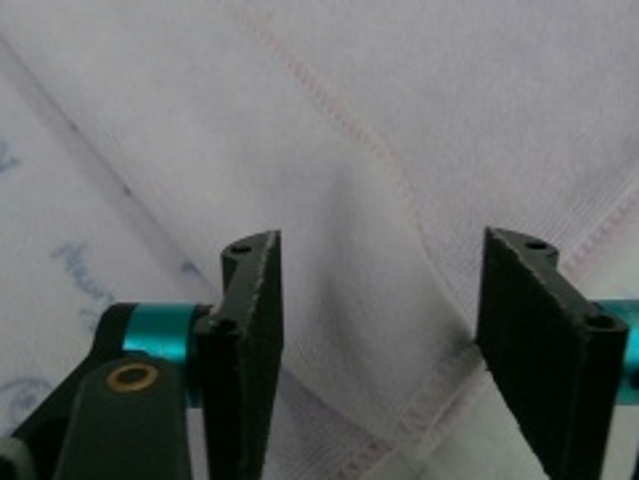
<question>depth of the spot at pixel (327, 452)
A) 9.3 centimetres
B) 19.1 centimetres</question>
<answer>A</answer>
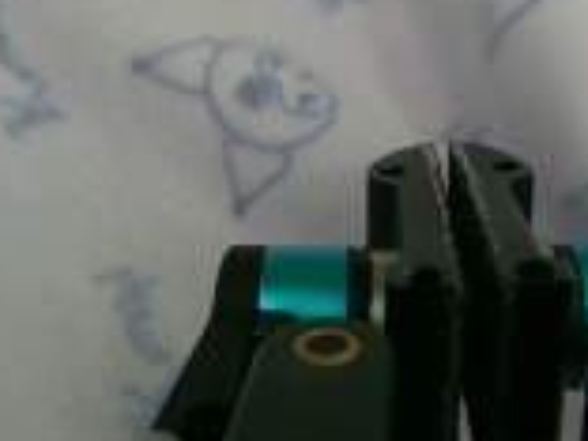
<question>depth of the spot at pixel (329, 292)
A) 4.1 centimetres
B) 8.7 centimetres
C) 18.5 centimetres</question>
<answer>B</answer>
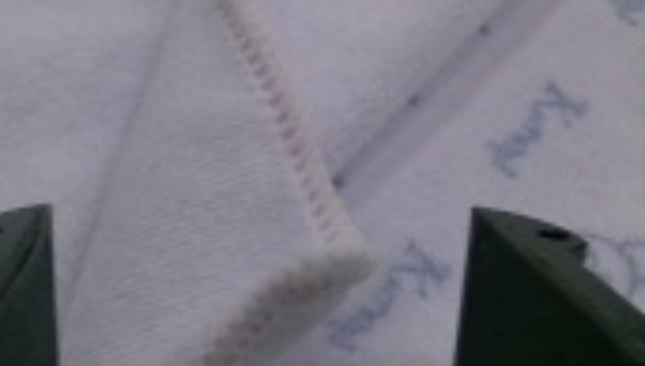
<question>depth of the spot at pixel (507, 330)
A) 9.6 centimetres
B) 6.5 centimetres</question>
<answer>A</answer>
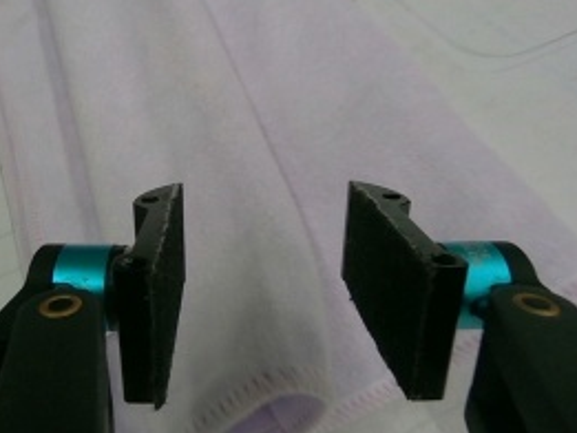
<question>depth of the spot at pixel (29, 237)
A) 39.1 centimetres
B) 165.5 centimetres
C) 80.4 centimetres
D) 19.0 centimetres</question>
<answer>D</answer>
